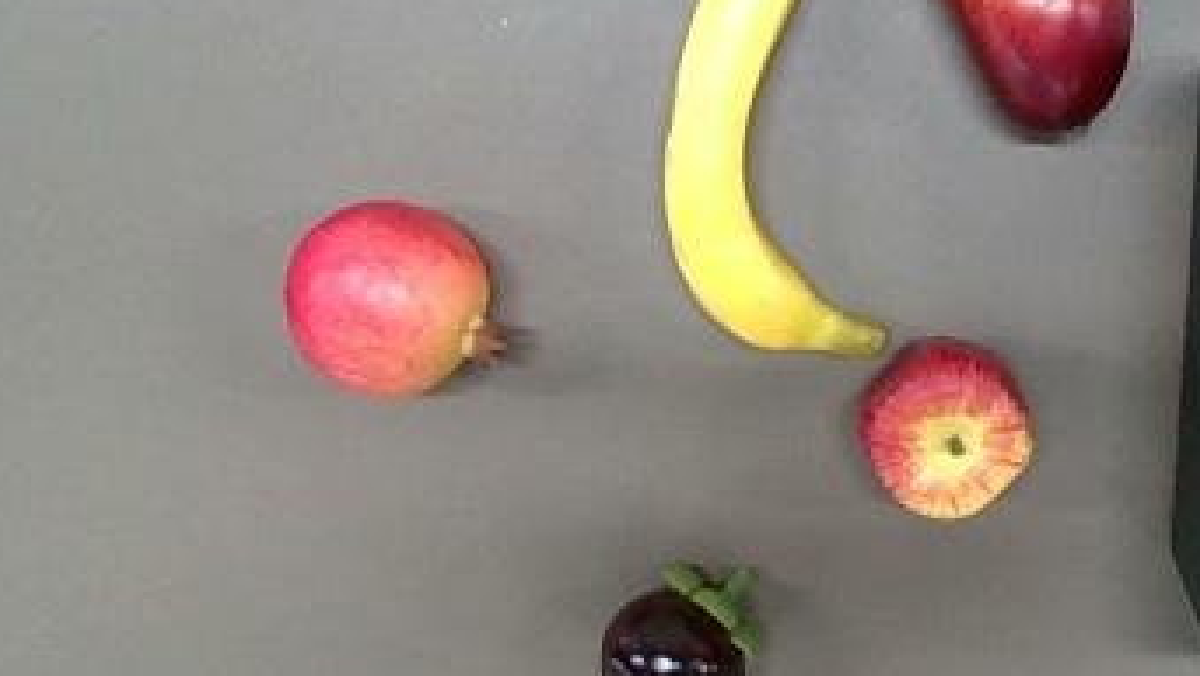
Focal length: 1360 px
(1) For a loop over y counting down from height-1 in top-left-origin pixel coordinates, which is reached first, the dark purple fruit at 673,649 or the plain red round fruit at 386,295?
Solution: the dark purple fruit
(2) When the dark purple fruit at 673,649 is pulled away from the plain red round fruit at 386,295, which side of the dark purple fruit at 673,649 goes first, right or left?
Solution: right
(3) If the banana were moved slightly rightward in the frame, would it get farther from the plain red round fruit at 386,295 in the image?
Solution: yes
